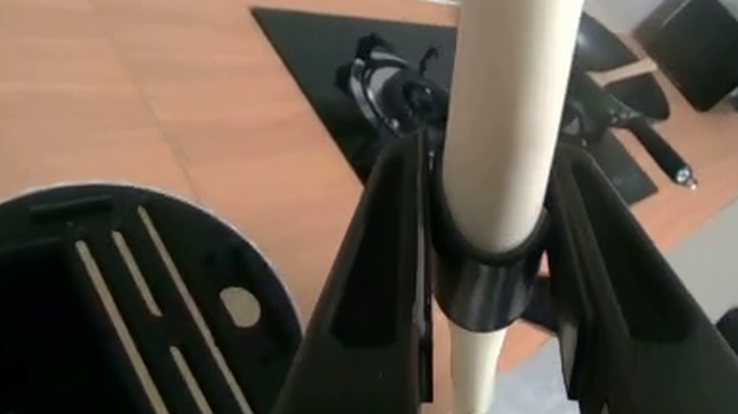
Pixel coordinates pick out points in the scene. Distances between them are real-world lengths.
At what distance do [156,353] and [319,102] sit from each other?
52.8 cm

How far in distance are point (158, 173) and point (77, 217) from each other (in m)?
0.32

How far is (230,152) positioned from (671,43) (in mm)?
1289

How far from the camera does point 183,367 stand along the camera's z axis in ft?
0.78

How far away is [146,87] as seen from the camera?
61.7cm

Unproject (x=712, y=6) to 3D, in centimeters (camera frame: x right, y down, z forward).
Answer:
(83.5, -48.8, 141.7)

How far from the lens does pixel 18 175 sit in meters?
0.48

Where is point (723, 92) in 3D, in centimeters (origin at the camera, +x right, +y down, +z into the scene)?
(85.8, -27.5, 141.3)

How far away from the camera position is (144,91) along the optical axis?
61.2 centimetres

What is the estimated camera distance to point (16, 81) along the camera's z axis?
0.53 m

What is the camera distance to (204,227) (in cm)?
27.5

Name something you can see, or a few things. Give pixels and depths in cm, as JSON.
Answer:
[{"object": "black hob", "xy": [317, 35], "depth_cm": 80.9}]

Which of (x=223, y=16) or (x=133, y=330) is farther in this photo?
(x=223, y=16)

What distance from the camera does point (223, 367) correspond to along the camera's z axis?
0.799 ft

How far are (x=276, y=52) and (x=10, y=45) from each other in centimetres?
28.0

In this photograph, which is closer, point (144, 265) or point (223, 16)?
point (144, 265)

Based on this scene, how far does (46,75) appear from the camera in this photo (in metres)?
0.55

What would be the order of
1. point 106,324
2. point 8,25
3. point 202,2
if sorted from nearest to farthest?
1. point 106,324
2. point 8,25
3. point 202,2
